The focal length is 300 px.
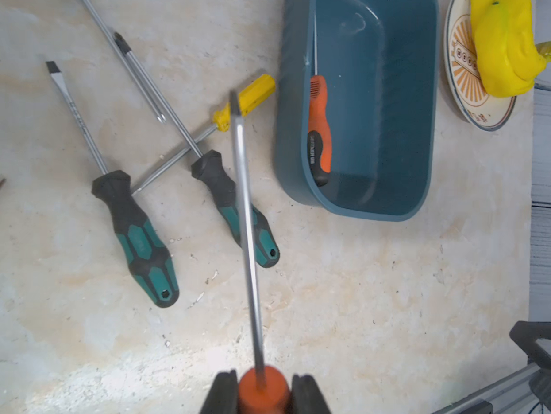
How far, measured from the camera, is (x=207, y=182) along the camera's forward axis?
24.0cm

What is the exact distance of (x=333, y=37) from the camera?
0.328 meters

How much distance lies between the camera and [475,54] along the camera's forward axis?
18.43 inches

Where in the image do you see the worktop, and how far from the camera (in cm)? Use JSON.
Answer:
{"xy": [372, 299], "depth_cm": 36.6}

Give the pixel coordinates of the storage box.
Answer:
(291, 124)

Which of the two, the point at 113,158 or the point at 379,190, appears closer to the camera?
the point at 113,158

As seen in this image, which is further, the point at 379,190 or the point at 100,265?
the point at 379,190

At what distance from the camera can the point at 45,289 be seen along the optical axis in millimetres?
193

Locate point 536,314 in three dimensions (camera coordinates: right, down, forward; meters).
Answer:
(0.519, 0.201, 0.631)

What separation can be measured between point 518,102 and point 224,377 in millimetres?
697

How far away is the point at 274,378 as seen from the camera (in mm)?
74

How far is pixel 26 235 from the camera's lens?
0.187 metres

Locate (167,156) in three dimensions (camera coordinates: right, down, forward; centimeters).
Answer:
(-8.9, -3.8, 23.9)

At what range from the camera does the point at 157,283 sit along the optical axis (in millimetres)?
207

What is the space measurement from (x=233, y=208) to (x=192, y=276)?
2.61 inches

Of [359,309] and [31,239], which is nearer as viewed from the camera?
[31,239]

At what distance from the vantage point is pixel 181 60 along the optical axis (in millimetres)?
245

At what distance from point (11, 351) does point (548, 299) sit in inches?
32.72

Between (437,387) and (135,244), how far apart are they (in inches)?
18.11
